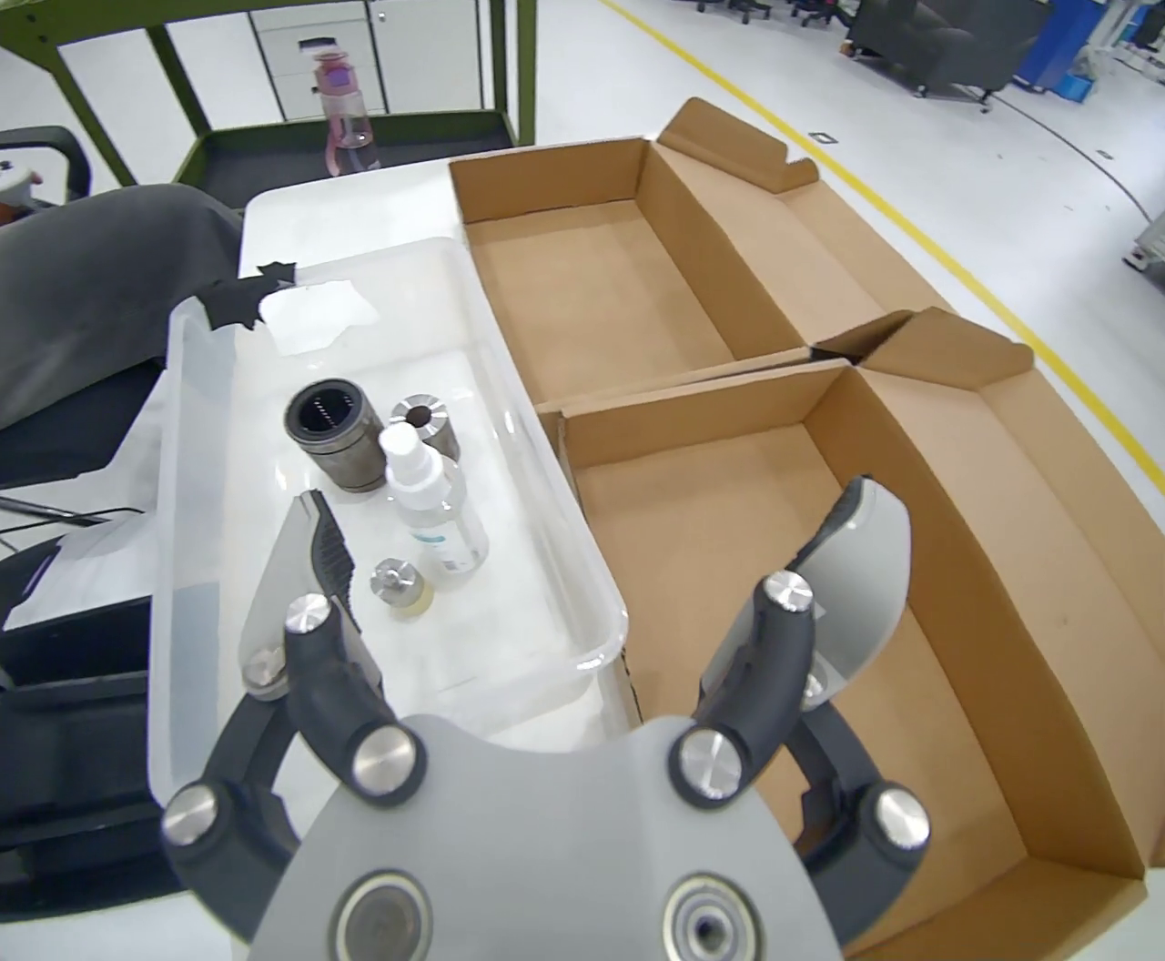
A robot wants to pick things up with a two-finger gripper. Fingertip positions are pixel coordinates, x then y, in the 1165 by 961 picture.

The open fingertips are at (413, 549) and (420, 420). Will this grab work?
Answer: Yes

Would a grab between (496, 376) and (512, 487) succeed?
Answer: No

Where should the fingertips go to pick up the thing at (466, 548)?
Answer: [[375, 510], [470, 457]]

